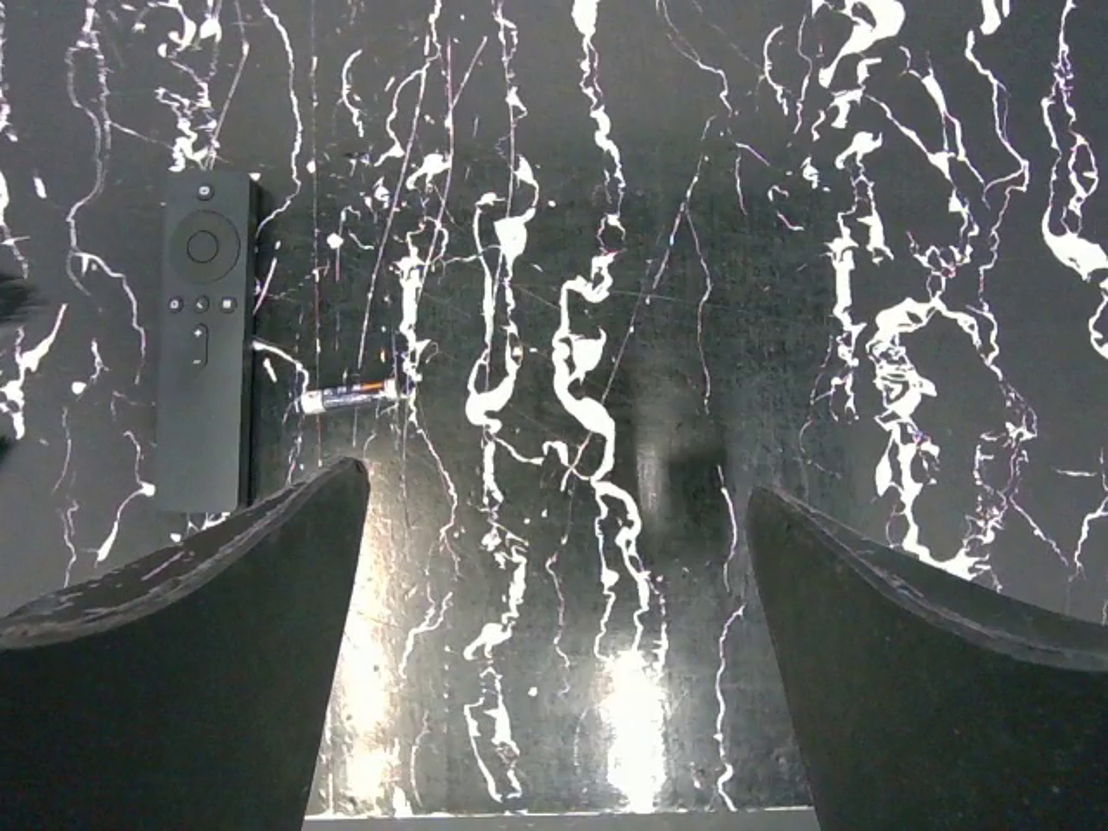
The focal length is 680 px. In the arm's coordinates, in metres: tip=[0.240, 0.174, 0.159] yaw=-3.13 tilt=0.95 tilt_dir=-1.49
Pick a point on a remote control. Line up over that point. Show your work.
Remote control: at (201, 468)
Spot straight below the gripper: (589, 493)
Offset right in the picture ≈ -0.170 m
Offset up in the picture ≈ 0.012 m
Picture right, in the arm's axes = (cos(yaw), sin(yaw)) = (cos(-3.13), sin(-3.13)) = (-1.000, -0.012)
Picture up, in the arm's axes = (-sin(yaw), cos(yaw)) = (0.012, -1.000)
Move = offset right · picture right + offset up · picture up = -0.170 · (-1.000, -0.012) + 0.012 · (0.012, -1.000) = (0.170, -0.010) m
Goal = tip + move = (0.240, 0.174) + (0.170, -0.010) = (0.410, 0.164) m
Length of the move = √(0.170² + (-0.010)²) = 0.170 m
Lined up before moving (within 0.02 m)? 0.170 ≥ 0.02, so no
